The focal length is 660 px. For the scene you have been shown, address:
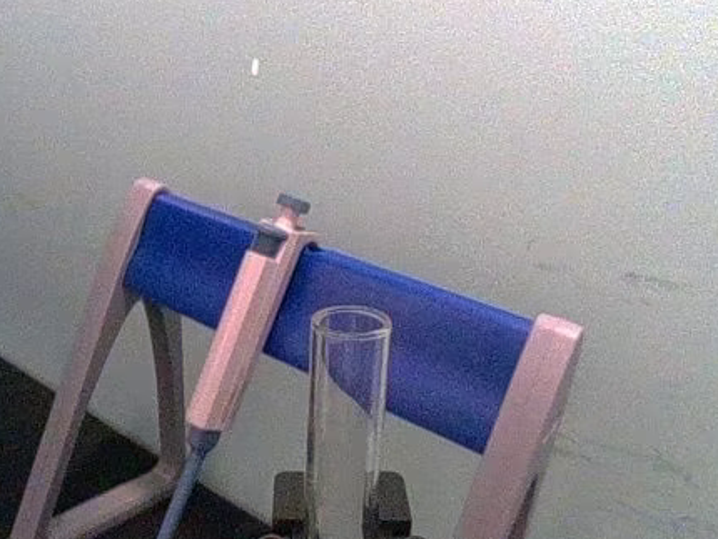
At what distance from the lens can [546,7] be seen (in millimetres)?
397

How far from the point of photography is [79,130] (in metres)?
0.601

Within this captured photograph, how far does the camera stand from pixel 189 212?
410 millimetres

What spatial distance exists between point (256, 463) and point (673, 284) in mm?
345

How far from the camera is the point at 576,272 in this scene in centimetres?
40.8

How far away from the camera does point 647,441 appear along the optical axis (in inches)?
15.83

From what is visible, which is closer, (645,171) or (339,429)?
(339,429)

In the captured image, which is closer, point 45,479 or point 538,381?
point 538,381

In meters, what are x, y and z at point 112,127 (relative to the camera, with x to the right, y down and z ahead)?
(-0.222, -0.128, 0.580)

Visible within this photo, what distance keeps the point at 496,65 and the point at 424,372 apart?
0.664 ft

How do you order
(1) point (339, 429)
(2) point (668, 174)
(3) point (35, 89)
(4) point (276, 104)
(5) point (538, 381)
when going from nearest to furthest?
(1) point (339, 429)
(5) point (538, 381)
(2) point (668, 174)
(4) point (276, 104)
(3) point (35, 89)

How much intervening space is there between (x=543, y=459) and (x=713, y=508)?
136 mm

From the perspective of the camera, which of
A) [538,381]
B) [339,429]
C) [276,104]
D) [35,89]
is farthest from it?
[35,89]

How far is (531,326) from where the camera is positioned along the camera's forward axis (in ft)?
1.032

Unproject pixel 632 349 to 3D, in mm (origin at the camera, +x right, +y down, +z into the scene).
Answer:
(161, 48, 399)

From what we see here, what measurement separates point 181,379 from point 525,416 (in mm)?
305

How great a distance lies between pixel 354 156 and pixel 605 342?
0.206m

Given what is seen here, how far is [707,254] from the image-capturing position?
1.230 feet

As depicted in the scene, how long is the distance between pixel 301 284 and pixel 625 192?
0.635 ft

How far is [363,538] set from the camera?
14.2 cm

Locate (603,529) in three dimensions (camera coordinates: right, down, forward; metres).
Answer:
(0.153, 0.163, 0.418)

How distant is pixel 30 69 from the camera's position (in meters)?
0.623

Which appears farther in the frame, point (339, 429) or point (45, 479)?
point (45, 479)
